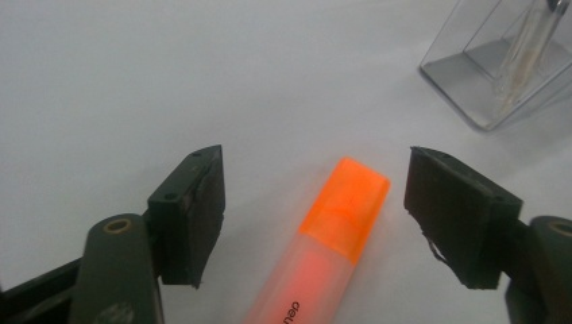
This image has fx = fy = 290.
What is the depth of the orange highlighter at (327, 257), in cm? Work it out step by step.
Physical size ≈ 2.3 cm
Edges: (295, 238), (352, 272)
Size in the image = sqrt((352 - 295)^2 + (272 - 238)^2) = 66 px
Distance from the camera = focal length * physical size / size in the image = 290 * 2.3 / 66 = 10.1 cm
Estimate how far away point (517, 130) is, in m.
0.169
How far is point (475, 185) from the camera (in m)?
0.071
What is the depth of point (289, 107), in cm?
15.9
